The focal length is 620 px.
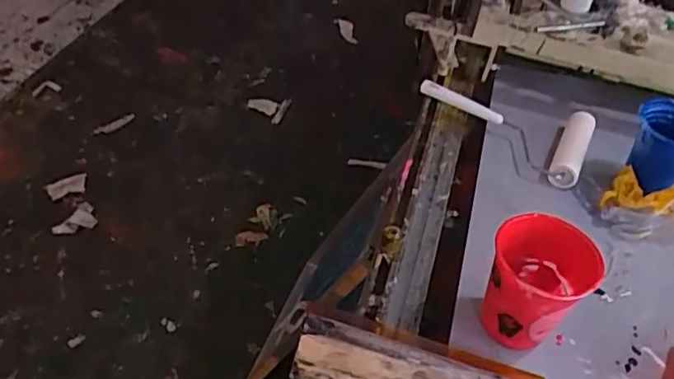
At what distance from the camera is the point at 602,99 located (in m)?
1.038

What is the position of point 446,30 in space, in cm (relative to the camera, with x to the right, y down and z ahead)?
(17.2, -25.2, 97.9)

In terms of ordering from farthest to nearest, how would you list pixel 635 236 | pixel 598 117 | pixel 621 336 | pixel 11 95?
1. pixel 11 95
2. pixel 598 117
3. pixel 635 236
4. pixel 621 336

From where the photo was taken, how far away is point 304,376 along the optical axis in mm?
611

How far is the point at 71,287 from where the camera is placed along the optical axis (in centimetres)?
166.8

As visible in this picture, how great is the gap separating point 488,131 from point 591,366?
0.384 metres

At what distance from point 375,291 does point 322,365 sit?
0.605ft

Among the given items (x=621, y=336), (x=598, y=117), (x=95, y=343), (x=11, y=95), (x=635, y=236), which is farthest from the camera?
(x=11, y=95)

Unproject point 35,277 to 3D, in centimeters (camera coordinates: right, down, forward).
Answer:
(-81.9, 23.9, 168.8)

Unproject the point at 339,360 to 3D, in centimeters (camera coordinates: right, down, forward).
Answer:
(0.3, 17.2, 62.6)

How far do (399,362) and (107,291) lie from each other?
1231 mm

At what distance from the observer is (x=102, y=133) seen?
210.9cm

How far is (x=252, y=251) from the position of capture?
1.776 m

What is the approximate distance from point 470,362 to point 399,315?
0.126 metres

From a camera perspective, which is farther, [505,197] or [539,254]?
[505,197]

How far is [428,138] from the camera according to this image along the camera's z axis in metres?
0.961

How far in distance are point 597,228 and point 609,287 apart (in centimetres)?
9.7

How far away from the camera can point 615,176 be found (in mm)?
878

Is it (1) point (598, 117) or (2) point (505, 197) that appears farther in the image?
(1) point (598, 117)

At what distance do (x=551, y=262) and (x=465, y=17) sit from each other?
446mm

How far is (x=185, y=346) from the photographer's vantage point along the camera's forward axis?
59.20 inches

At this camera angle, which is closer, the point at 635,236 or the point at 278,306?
the point at 635,236

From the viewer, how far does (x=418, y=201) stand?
878 millimetres
